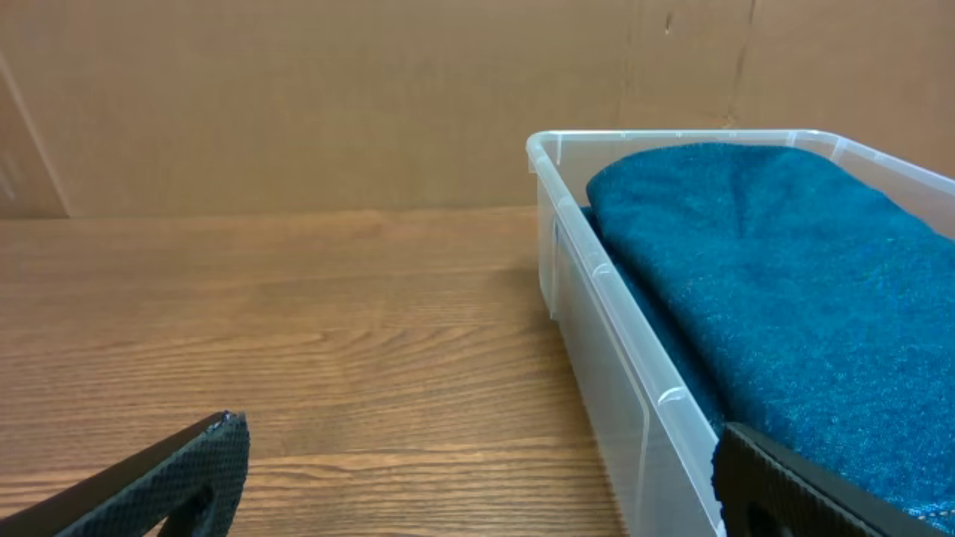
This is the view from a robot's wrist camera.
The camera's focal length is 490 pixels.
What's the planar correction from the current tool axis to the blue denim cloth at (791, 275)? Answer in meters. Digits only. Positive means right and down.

(0.157, 0.036)

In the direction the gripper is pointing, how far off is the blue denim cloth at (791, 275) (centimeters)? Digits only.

14.5

